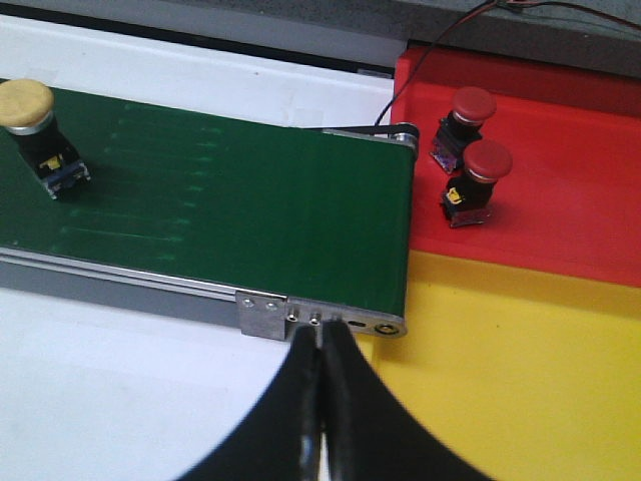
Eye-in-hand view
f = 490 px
### how far to the red button at [473, 102] from the fingertips
[cm]
Approx. 36.1 cm

### How much approach distance remains between the fingertips and the red plastic tray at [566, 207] (cm)?
Approx. 34.4 cm

### Homework: in the wrist camera image, how far above or below the gripper axis is the yellow button at [25, 97] (cm)?
Up by 4.0 cm

### How far past the fingertips, in the pointing direction, is the yellow button at [25, 97] (cm)?
Approx. 21.0 cm

### Do you need to move left to be aligned with the yellow button at [25, 97]? Write 1 for yes and 0 for no.
1

